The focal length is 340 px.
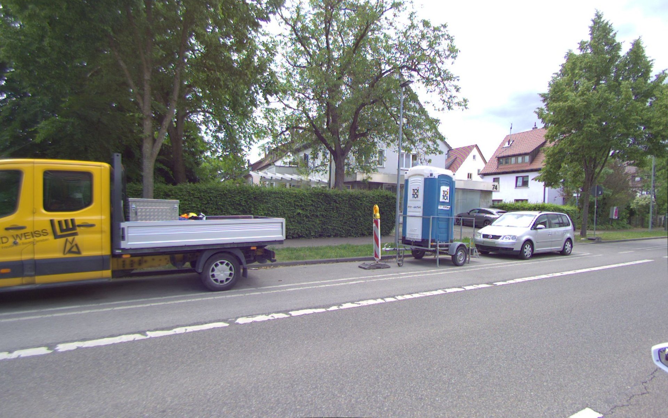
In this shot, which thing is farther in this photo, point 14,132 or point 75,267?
point 14,132

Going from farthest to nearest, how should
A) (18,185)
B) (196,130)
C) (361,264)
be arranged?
(196,130) > (361,264) > (18,185)

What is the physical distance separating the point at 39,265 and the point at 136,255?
131 centimetres

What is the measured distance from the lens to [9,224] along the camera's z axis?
191 inches

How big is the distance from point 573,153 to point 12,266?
85.5 ft

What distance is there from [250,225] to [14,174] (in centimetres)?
346

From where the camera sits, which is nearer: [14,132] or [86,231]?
[86,231]

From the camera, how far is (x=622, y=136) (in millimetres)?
19119

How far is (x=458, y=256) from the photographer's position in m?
9.99

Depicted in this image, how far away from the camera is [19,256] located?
493 cm

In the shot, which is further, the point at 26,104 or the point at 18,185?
the point at 26,104

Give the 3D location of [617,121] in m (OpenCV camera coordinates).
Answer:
(14.30, -4.39, 17.46)

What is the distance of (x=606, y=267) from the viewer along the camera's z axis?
962cm

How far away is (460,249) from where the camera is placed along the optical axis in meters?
9.96

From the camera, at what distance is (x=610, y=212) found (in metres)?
30.9

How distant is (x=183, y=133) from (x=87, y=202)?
615 inches

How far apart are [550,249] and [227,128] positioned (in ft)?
47.4

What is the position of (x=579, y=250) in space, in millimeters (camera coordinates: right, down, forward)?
(9597, 1479, 13545)

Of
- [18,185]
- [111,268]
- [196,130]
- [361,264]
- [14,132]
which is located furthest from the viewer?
[196,130]

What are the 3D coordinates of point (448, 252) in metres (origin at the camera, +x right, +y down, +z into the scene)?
(3.26, 1.14, 9.96)

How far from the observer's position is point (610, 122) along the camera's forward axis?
17.7m

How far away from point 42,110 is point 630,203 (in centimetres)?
4597

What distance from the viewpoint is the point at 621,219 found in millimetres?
36808
